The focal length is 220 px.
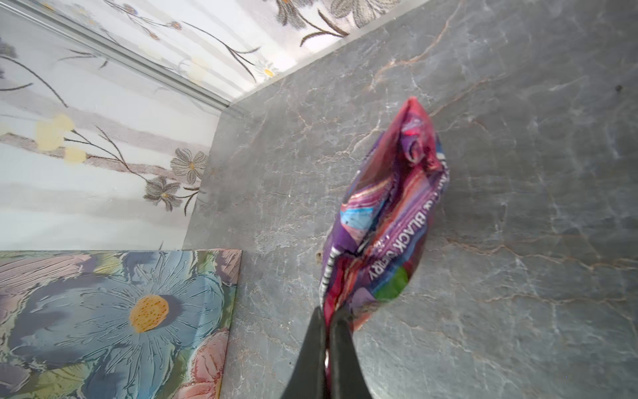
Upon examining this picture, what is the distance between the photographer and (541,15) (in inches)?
5.61

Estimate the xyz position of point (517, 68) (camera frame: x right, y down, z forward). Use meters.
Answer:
(0.122, -0.074, 0.146)

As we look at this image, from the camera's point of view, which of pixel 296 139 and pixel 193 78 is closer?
pixel 296 139

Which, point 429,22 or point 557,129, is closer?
point 557,129

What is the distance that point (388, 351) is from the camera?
164 millimetres

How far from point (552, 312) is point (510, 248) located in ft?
0.103

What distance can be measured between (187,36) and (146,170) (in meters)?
0.376

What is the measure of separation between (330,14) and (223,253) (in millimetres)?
365

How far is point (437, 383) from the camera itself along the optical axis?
138 mm

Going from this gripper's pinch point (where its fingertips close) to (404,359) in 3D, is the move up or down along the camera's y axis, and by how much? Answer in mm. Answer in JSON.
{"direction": "down", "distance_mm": 57}

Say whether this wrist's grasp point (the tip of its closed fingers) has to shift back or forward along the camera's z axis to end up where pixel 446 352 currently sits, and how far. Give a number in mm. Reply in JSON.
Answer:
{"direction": "forward", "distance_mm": 44}

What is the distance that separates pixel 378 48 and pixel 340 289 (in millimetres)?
245

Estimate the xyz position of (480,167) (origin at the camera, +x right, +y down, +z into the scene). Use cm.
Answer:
(10.0, -1.5, 14.7)

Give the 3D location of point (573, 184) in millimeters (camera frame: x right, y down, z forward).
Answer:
(126, -3, 115)

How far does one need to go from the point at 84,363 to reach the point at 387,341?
0.295 m

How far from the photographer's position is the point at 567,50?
12.9 cm

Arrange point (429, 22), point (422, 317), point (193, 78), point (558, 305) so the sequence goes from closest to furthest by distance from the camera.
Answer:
point (558, 305)
point (422, 317)
point (429, 22)
point (193, 78)

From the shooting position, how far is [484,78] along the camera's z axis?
159mm

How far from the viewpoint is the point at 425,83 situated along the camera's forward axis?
19.3 centimetres

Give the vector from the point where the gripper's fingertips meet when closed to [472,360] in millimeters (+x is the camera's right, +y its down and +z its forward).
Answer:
(83, 40, 34)

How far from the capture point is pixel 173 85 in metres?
0.642

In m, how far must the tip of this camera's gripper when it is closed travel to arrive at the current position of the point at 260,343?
0.240

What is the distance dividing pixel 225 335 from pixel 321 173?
27.5 cm

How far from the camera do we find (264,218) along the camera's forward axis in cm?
34.5

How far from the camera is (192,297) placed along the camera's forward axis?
30.2 cm

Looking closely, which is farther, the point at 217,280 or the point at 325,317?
the point at 217,280

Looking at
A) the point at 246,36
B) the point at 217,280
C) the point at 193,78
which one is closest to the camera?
the point at 217,280
